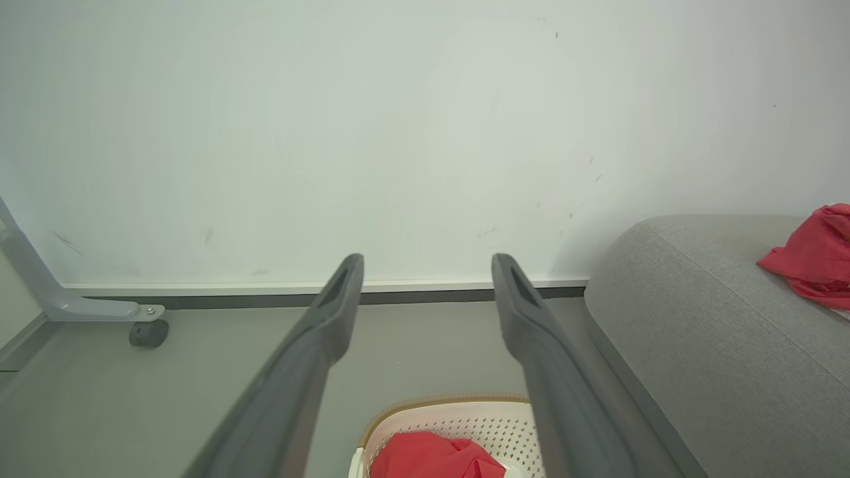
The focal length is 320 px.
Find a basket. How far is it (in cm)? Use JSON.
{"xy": [488, 419], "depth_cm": 47.8}
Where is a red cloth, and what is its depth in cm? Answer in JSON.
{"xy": [420, 455], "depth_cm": 42.2}
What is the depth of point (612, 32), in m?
0.52
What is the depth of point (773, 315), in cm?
40.0
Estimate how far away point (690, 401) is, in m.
0.46
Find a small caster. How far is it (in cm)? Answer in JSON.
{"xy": [149, 332], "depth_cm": 57.5}
